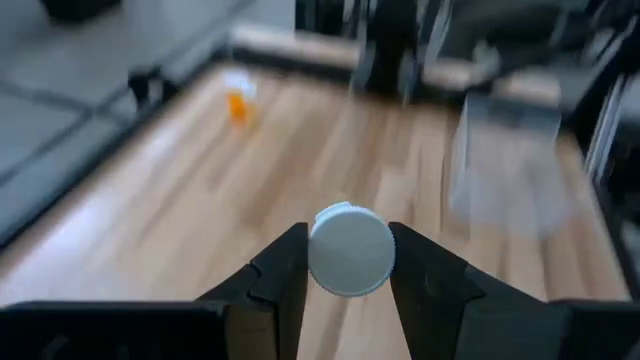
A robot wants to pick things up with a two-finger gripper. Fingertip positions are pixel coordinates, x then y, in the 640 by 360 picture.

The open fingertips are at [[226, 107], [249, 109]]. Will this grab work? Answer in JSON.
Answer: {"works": true}

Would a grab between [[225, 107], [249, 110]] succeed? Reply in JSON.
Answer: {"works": true}

